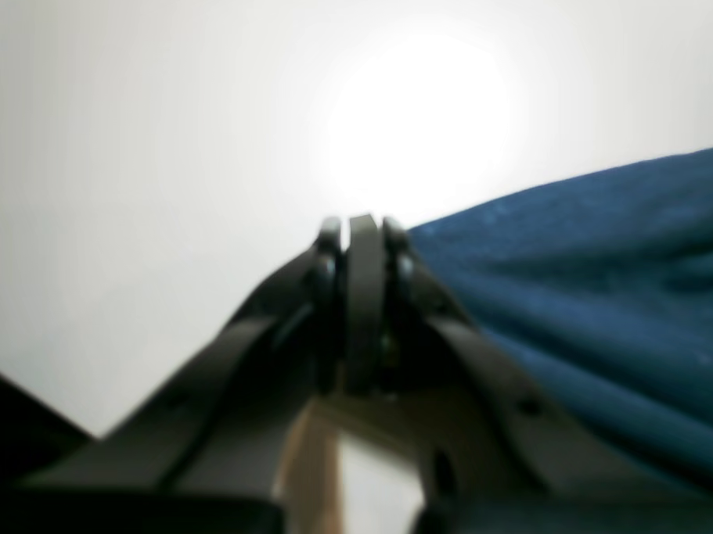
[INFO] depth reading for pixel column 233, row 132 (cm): 14.3
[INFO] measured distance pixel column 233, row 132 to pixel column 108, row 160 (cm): 4.1
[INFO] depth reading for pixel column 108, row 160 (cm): 13.7
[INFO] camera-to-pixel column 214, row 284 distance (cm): 13.4
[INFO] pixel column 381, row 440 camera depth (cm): 13.2
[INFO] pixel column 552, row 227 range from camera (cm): 14.6
